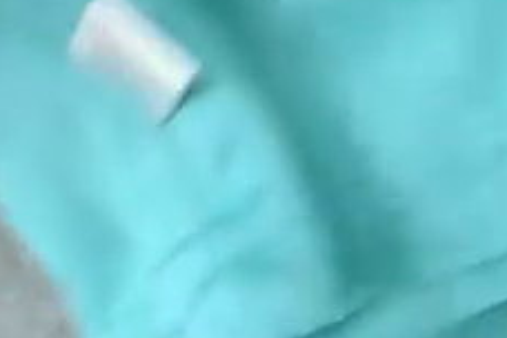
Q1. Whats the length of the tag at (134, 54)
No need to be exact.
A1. Measured along its longest side, the tag at (134, 54) is about 2 centimeters.

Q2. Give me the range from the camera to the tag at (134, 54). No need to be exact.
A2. The depth at the tag at (134, 54) is 15 centimeters.

